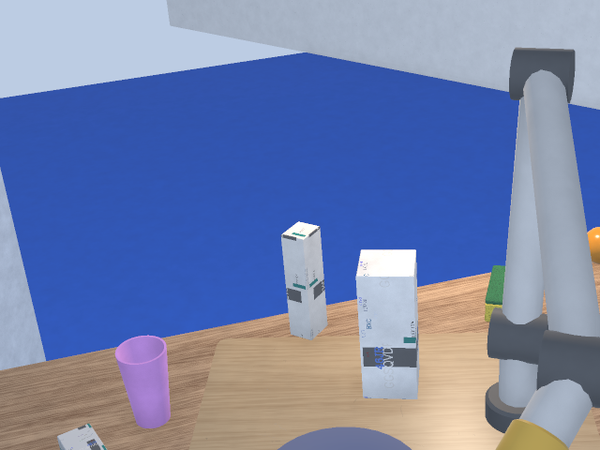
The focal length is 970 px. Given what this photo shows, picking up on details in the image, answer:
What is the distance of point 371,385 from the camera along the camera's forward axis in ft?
4.293

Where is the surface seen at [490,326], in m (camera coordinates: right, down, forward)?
(0.232, 0.124, 1.186)

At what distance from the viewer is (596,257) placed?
1.561 metres

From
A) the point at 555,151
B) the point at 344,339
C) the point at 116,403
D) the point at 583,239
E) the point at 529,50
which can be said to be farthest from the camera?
the point at 344,339

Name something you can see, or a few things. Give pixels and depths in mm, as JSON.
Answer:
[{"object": "box", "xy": [388, 323], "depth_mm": 1259}, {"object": "cup", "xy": [145, 379], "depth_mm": 1254}]

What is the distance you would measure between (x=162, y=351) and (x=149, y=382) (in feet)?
0.162

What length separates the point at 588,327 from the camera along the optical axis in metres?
0.880

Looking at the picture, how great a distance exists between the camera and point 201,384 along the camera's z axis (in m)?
1.378

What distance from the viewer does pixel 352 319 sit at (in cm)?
149.9

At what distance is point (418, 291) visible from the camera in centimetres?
155.7

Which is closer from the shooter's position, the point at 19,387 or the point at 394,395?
the point at 394,395

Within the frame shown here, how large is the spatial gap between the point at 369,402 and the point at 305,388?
0.096 meters

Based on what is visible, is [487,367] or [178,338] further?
[178,338]

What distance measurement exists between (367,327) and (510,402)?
0.667ft

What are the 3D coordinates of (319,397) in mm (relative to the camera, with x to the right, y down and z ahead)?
(26, 235, 1331)

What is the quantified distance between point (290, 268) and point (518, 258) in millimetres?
370

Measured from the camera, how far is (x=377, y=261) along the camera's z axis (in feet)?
4.150

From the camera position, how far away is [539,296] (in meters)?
1.178
